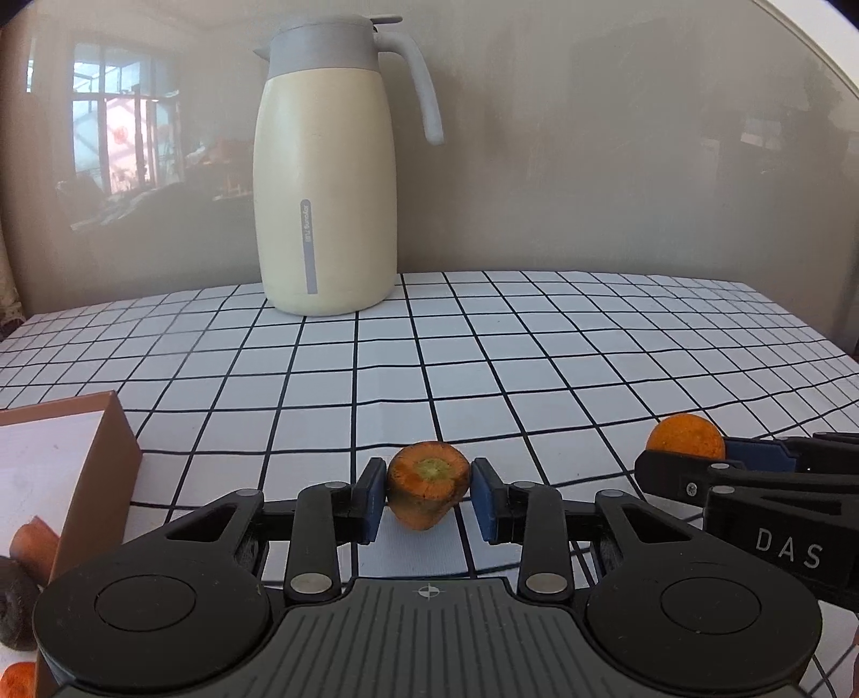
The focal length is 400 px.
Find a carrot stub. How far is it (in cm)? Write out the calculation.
Pixel: (428, 475)
Opposite edges: (393, 512), (455, 449)
Apparent span = √((455 − 393)² + (512 − 449)²) = 88 px
Actual span ≈ 3.3 cm
Depth = focal length × actual span ÷ apparent span = 400 × 3.3 ÷ 88 = 15.0 cm
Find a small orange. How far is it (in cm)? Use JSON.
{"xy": [690, 435], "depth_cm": 14.5}
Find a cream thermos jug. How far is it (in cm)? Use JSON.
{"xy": [323, 144], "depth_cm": 27.1}
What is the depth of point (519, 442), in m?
0.22
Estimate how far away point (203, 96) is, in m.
0.33
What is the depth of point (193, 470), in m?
0.19
